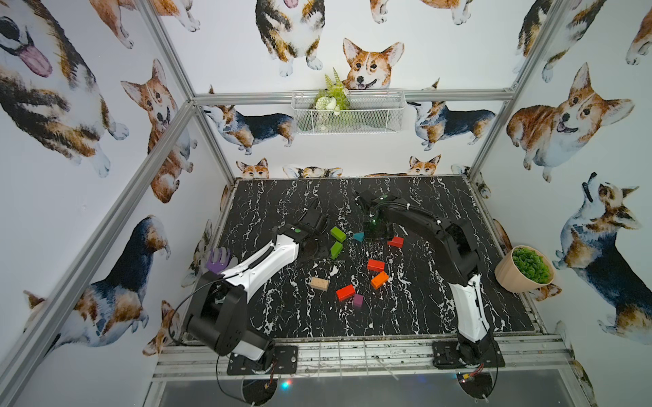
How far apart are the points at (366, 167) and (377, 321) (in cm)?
70.4
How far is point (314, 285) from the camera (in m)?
0.877
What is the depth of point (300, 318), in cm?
83.3
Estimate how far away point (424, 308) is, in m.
0.852
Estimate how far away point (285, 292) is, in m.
0.888
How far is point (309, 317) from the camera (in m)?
0.835
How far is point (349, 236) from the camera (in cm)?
103.0
